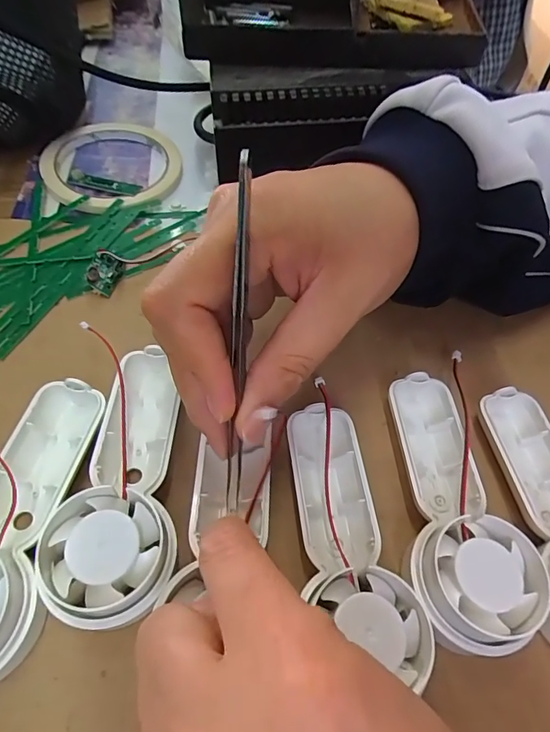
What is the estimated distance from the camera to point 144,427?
205mm

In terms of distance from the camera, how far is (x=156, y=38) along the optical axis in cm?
42.9

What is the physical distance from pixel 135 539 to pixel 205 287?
0.303 ft

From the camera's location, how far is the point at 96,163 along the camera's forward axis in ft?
1.063

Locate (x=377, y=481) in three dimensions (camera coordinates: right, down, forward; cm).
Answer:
(4.6, 5.2, 20.4)

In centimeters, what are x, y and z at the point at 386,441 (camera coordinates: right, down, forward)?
(5.3, 3.6, 21.5)

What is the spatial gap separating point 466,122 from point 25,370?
0.223 meters

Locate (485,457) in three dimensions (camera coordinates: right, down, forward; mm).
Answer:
(99, 43, 213)

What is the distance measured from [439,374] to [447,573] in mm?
108

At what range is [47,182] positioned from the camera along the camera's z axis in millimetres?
297

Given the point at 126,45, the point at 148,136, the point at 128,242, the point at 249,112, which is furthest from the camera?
the point at 126,45

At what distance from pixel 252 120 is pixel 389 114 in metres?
0.081

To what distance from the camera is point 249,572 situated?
0.117 meters

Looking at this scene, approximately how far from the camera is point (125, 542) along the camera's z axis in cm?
15.7

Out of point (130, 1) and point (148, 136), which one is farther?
point (130, 1)

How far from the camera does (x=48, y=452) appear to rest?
19.1cm

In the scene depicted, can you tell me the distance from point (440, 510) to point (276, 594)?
0.111 m

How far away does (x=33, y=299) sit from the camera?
240 millimetres

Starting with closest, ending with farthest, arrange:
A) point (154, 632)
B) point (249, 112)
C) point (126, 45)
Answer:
point (154, 632) → point (249, 112) → point (126, 45)

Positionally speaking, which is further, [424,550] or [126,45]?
[126,45]

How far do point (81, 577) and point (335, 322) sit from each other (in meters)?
0.120

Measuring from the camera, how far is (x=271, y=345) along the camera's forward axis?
0.155 meters
